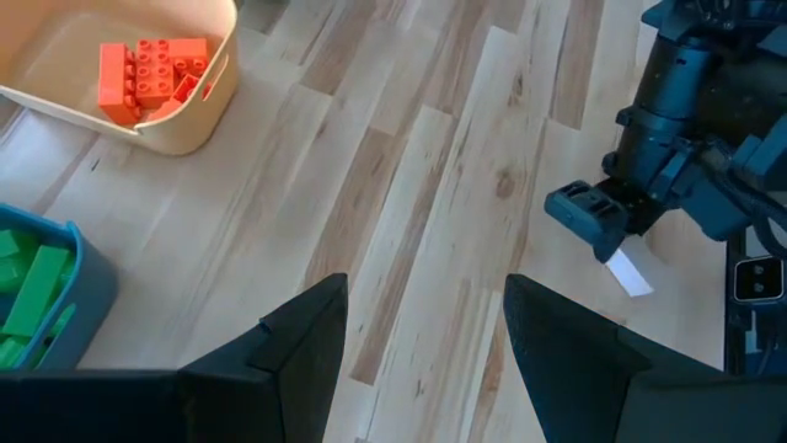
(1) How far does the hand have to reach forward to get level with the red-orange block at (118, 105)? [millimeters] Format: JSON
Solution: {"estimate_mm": 258}
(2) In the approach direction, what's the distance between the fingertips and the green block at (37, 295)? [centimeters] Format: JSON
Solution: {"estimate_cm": 15.2}
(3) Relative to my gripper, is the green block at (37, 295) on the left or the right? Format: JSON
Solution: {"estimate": "left"}
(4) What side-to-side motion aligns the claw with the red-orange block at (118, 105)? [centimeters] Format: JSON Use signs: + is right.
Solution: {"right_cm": -25.1}
